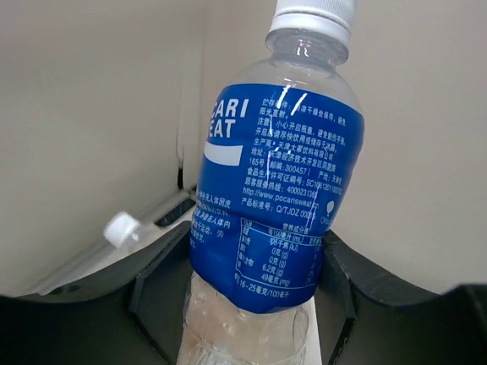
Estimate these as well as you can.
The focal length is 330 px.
### Left/right offset of the white cap near (324, 10) with respect to the end effector?
Right by 2.5 cm.

### What is the remaining forward travel for the fingers to reach the white cap near (324, 10)?
3.7 cm.

### Does aligning the hand with the blue-labelled bottle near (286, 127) involve moving right?
Yes.

